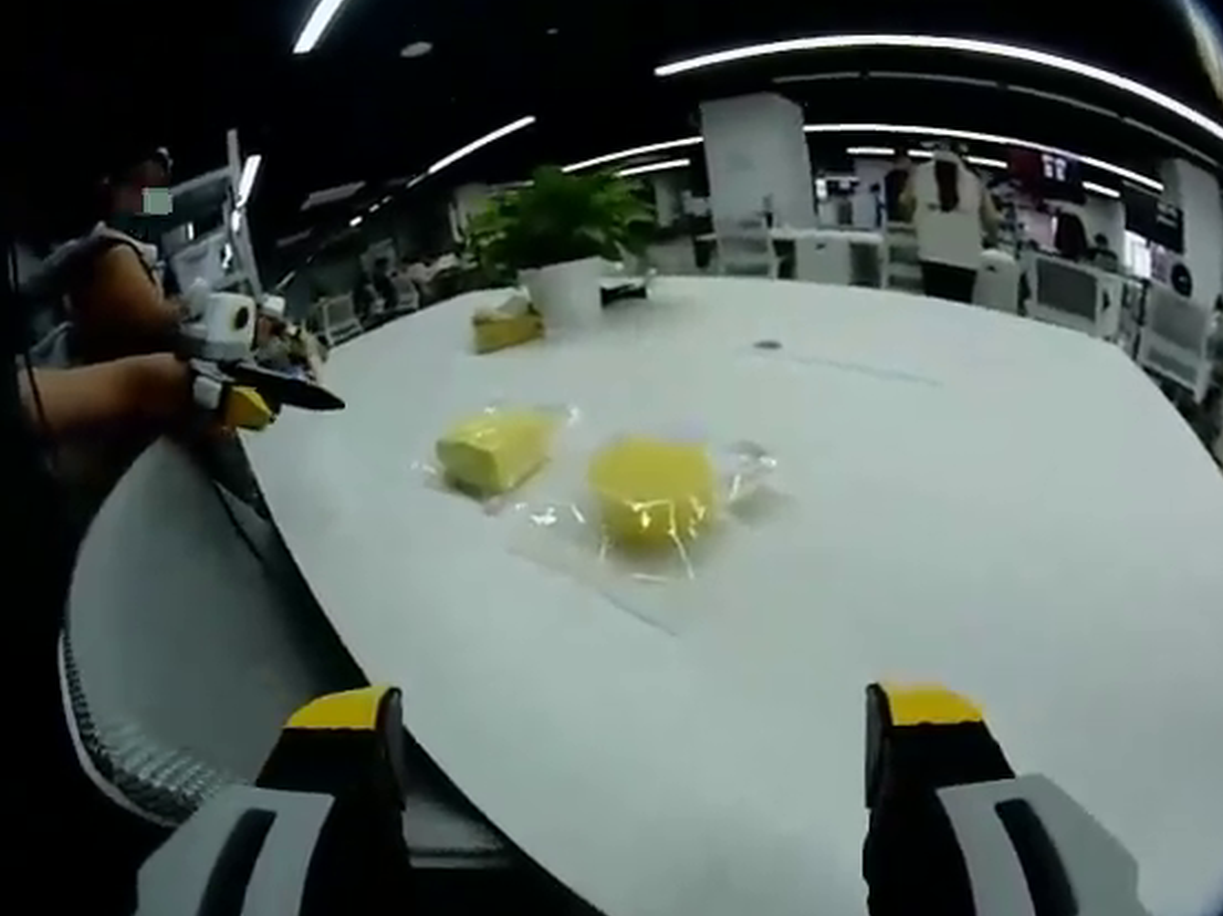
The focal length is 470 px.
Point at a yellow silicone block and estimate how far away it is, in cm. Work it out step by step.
Pixel: (655, 485)
Edge pixels: (596, 493), (715, 493)
Apparent span = 715 - 596 = 119 px
Physical span: about 7.4 cm
Depth = focal length * physical span / apparent span = 470 * 7.4 / 119 = 29.2 cm
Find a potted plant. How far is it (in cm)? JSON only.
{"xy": [551, 231], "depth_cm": 74.9}
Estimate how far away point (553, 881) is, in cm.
13.2
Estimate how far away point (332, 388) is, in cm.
86.8
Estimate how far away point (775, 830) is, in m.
0.14
